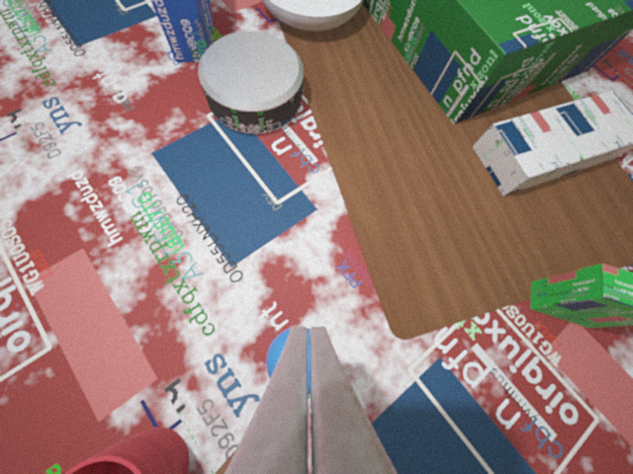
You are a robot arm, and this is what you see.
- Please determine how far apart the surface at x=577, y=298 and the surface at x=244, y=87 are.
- About 27.5 centimetres
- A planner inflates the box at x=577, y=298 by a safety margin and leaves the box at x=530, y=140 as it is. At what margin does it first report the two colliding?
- About 7.5 centimetres
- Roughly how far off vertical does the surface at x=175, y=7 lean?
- About 0°
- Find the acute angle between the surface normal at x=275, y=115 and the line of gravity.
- About 90°
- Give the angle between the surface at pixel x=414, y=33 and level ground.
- About 90°
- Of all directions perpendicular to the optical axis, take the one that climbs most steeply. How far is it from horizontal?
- About 20°
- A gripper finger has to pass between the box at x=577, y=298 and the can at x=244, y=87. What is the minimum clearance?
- About 23.7 centimetres
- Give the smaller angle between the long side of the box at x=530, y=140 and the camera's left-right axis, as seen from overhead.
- About 21°
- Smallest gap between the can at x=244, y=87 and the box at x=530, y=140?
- About 16.1 centimetres
